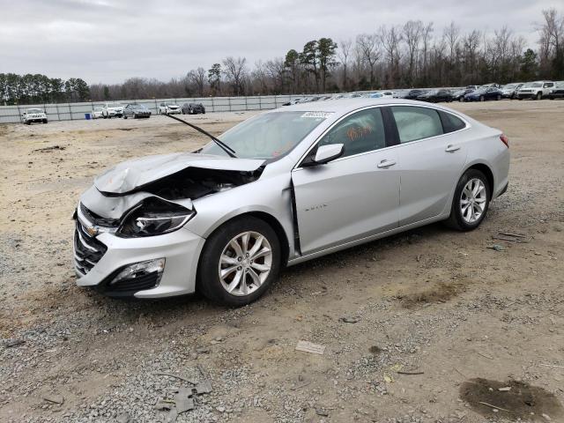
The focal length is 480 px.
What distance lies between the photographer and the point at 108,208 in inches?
151

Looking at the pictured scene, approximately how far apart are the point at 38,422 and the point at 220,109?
6856 cm

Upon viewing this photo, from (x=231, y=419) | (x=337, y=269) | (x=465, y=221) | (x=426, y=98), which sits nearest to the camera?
(x=231, y=419)

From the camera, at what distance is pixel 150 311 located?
3947mm

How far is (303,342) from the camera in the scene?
3.40m

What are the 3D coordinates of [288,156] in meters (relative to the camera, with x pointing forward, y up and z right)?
(4.20, 0.49, 0.06)

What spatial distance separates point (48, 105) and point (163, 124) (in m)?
38.1

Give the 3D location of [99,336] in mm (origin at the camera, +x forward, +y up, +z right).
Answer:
(3613, -948, -1390)

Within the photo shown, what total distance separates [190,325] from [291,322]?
78 cm

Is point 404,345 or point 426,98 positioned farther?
point 426,98

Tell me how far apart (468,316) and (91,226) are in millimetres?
3027

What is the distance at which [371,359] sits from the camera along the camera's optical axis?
3.15 m

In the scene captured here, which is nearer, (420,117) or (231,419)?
(231,419)

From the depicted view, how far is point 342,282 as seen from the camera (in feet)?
14.5

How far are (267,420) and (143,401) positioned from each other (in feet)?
2.54

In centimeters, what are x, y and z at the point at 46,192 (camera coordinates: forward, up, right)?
(910, 36, -452)

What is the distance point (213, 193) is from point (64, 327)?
1582 mm

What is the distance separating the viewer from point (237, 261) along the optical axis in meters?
3.82

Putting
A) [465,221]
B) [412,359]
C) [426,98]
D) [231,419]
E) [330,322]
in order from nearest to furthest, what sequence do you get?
[231,419] → [412,359] → [330,322] → [465,221] → [426,98]

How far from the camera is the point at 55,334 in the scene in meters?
3.66

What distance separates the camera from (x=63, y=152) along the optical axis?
16.2 metres

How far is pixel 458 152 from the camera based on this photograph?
534 cm

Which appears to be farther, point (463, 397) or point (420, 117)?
point (420, 117)
